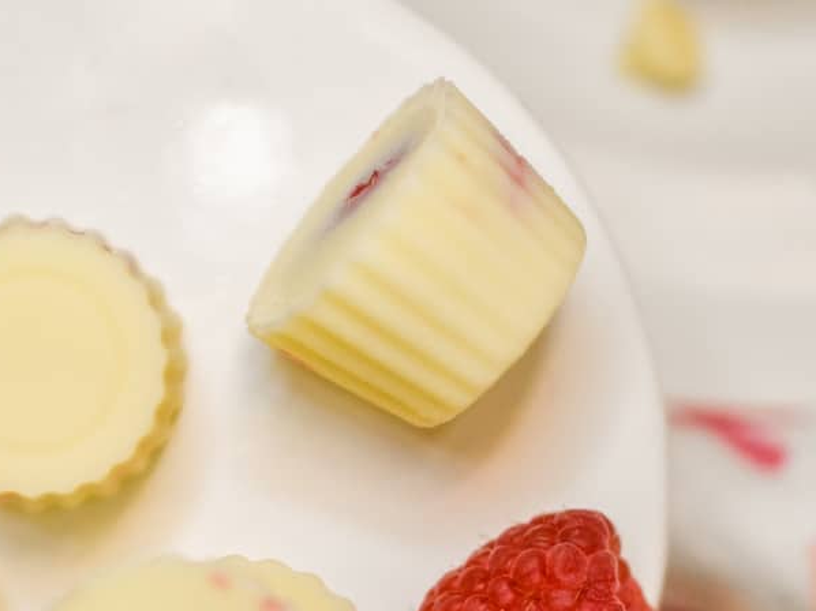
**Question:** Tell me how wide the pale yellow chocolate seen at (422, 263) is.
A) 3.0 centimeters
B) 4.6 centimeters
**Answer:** A)

